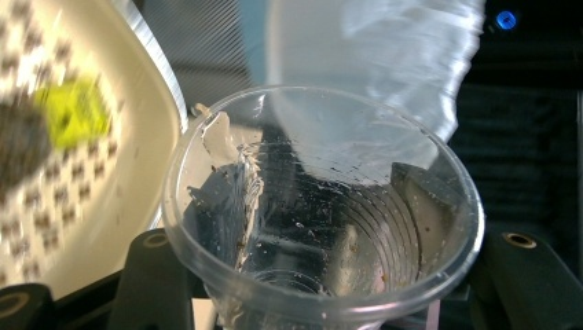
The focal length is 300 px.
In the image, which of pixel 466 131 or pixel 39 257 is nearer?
pixel 39 257

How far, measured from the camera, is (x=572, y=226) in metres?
1.005

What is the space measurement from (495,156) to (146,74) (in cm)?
126.1

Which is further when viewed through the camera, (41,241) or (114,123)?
(114,123)

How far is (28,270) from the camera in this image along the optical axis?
12.5 cm

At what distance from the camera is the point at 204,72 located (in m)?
0.258

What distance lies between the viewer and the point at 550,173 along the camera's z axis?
104.2 centimetres

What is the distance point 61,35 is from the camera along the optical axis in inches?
4.93

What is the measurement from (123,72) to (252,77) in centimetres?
8.5

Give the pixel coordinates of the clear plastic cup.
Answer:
(323, 206)

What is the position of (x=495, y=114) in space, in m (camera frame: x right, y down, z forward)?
(0.771, -0.191, 1.110)

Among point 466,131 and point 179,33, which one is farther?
point 466,131

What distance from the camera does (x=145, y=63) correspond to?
142 millimetres

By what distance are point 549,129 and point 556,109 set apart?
7.5 cm

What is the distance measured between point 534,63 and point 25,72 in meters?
1.359

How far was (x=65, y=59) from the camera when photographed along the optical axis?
0.129m

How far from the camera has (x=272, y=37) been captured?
0.621 feet

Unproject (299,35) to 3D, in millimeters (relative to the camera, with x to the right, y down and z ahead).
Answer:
(6, -84, 191)
